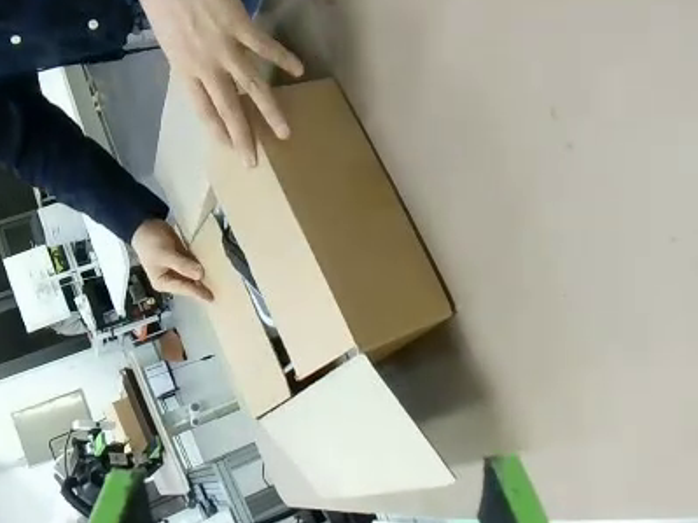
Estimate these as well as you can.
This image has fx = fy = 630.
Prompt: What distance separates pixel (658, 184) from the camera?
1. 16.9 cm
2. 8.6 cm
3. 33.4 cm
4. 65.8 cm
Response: 3

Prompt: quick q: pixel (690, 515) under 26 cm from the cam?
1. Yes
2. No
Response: 2

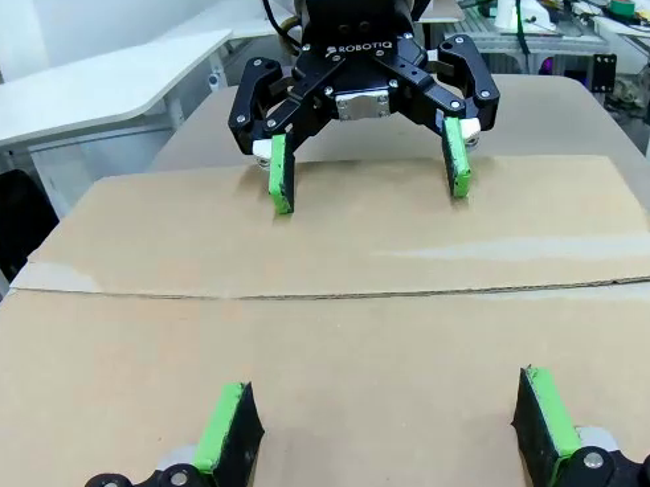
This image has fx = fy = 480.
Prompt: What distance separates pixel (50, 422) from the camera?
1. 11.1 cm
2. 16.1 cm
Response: 2

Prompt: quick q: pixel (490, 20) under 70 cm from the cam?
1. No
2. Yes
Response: 1

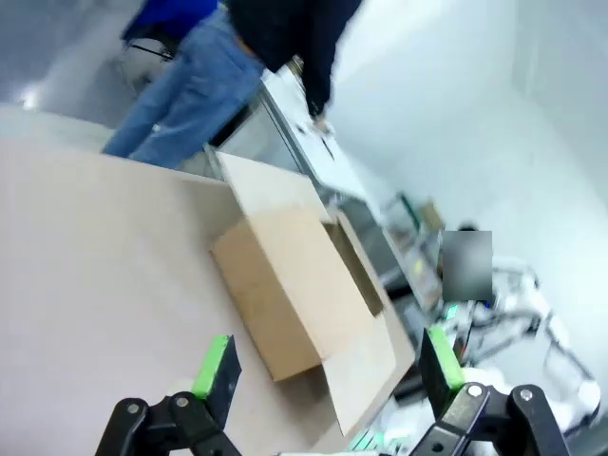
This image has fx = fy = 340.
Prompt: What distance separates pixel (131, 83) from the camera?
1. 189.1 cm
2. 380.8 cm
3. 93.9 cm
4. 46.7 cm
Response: 1

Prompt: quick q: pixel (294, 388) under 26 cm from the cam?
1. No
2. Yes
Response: 1

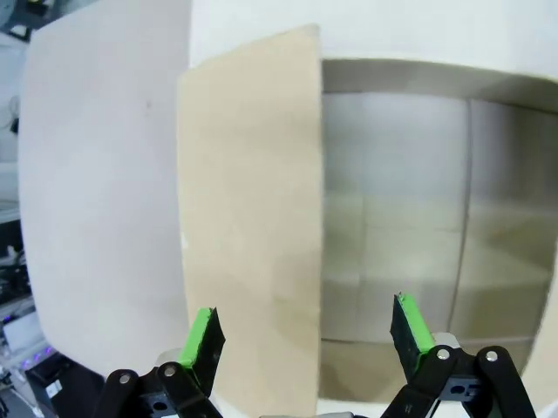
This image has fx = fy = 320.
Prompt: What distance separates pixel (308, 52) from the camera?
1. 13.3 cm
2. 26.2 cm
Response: 1

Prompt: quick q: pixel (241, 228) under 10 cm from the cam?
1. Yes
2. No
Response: 2

